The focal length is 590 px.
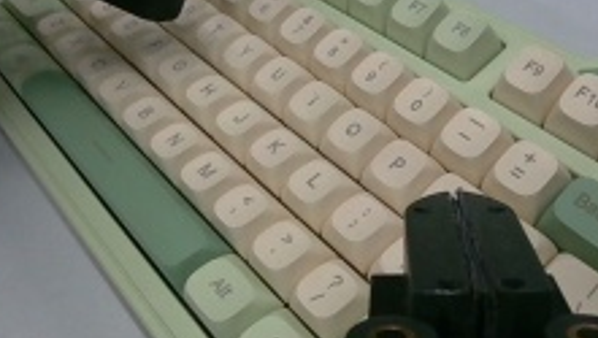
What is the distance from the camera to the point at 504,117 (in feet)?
0.528

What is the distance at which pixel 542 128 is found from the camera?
15.6cm

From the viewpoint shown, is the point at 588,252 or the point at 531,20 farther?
the point at 531,20

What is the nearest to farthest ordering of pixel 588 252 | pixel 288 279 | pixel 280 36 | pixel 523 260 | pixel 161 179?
pixel 523 260
pixel 588 252
pixel 288 279
pixel 161 179
pixel 280 36

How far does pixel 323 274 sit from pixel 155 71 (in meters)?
0.107

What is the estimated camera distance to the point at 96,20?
9.72 inches

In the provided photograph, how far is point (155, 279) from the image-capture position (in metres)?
0.165

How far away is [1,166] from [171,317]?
0.131 m

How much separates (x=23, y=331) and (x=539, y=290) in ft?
0.577

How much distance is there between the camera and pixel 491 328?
0.224 ft

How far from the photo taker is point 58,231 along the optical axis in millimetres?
220

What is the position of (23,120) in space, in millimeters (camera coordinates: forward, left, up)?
(226, 95, 17)

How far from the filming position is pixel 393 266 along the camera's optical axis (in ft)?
0.460

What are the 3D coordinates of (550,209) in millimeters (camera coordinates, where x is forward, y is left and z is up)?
(134, -60, -10)

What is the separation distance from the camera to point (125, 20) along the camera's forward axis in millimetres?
240

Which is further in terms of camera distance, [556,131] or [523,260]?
[556,131]

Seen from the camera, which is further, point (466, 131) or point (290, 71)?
point (290, 71)

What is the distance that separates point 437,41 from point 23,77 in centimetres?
15.2

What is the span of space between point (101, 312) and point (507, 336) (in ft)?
0.503

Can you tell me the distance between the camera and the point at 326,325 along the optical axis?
137 millimetres

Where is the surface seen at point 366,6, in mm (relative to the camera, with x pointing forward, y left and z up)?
(199, -23, 54)

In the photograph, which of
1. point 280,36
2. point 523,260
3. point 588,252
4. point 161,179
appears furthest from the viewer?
point 280,36

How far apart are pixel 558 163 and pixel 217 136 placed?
4.06 inches
